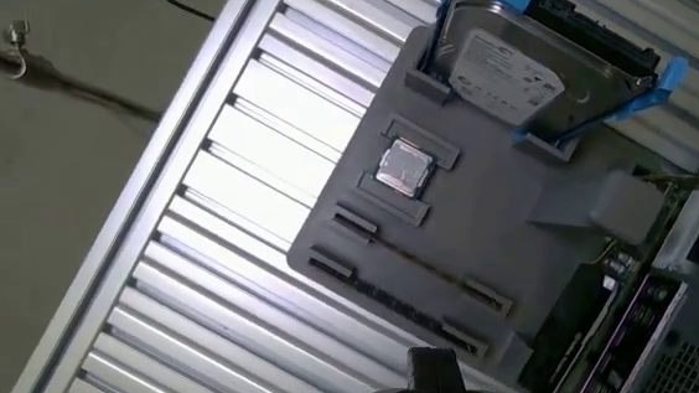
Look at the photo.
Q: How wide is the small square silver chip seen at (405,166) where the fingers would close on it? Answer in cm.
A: About 3.4 centimeters.
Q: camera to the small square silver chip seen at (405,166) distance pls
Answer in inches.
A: Somewhere near 13.8 inches.
